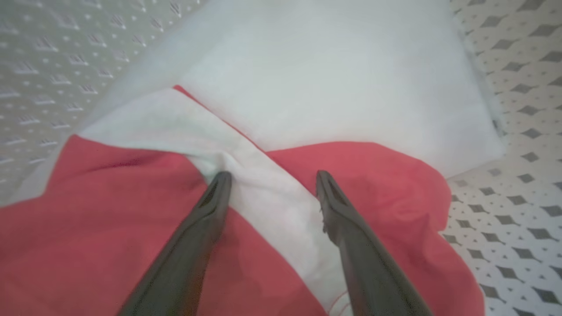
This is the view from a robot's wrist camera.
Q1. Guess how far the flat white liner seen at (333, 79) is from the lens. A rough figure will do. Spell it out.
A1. Thirteen centimetres

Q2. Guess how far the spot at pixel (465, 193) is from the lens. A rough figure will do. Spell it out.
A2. Fourteen centimetres

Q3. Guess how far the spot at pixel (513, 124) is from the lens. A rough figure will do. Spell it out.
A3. Eleven centimetres

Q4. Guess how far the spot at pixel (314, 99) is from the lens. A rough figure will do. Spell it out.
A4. Thirteen centimetres

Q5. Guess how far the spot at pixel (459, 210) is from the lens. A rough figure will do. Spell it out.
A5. Fourteen centimetres

